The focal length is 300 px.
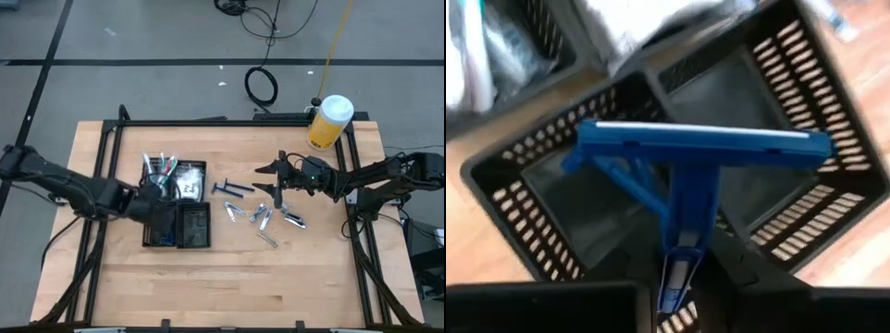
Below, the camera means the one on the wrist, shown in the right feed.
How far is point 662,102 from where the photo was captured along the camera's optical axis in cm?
16.8

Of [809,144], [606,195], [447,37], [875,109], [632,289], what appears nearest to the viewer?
[632,289]

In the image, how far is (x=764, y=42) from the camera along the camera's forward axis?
0.224 m

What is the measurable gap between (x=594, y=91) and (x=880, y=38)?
0.274 m

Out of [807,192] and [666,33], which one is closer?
[666,33]

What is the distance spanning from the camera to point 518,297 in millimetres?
34

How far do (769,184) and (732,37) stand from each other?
12.0 cm

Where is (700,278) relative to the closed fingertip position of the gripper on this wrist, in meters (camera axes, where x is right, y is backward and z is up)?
(0.007, 0.028, -0.010)

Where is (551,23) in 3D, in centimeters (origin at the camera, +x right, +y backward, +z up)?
(-6.6, -16.5, 8.1)

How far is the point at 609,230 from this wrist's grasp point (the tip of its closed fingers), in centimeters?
11.6

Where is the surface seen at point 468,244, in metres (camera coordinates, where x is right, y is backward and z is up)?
(-0.134, -0.189, -0.053)

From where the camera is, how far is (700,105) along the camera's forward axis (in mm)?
233

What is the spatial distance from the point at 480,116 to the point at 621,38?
85mm

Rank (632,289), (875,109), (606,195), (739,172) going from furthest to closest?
(875,109) → (739,172) → (606,195) → (632,289)

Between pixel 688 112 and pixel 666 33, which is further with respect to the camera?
pixel 688 112

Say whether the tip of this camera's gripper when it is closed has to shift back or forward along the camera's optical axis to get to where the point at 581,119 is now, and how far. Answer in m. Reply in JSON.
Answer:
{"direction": "forward", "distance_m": 0.071}

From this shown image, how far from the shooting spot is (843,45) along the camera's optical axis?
0.275 metres

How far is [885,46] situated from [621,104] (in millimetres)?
256

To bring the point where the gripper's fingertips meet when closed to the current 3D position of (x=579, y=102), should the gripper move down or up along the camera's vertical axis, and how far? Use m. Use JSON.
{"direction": "up", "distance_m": 0.055}

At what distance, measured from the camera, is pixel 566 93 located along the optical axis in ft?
0.672

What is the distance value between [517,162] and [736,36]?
0.168 meters

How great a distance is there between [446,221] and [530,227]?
65 mm

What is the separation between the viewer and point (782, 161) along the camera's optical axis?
0.058 meters

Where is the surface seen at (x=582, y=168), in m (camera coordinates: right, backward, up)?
(-0.061, -0.209, -0.001)

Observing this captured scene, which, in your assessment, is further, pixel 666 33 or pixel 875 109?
pixel 875 109

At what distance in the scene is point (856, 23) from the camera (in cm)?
27.8

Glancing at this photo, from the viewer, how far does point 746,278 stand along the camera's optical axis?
62 mm
